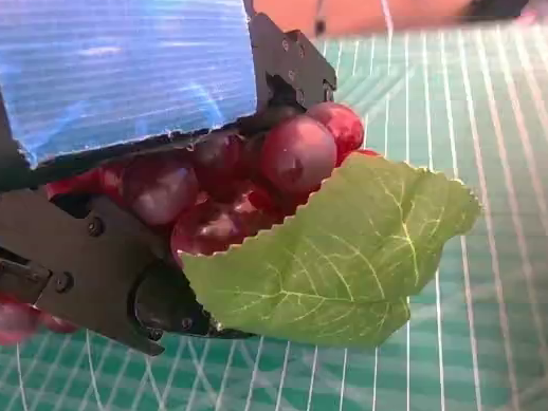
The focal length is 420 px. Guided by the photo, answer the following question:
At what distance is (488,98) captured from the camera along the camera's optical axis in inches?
9.11

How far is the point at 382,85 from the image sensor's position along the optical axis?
0.849 feet

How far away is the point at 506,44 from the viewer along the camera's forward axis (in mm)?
265

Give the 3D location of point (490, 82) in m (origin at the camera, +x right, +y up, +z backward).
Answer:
(0.124, 0.070, -0.241)

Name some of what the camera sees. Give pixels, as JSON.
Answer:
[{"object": "green leaf", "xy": [344, 254]}, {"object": "grapes", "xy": [294, 153]}]

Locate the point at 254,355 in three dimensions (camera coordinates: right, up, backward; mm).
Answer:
(-7, -56, -153)

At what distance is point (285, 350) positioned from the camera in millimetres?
152

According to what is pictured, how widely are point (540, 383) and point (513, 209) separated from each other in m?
0.07

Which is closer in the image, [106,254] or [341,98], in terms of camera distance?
[106,254]

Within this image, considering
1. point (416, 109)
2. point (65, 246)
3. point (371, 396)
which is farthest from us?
point (416, 109)

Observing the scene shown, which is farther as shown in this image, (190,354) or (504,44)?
(504,44)

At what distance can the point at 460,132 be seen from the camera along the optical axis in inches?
8.52

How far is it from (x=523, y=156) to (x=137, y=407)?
7.80 inches

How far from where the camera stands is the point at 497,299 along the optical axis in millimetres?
152

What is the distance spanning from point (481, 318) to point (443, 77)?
16.0 cm

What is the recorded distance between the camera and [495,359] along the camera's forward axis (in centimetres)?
13.8

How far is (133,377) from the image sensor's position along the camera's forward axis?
15.5 cm

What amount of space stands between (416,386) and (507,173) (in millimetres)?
110
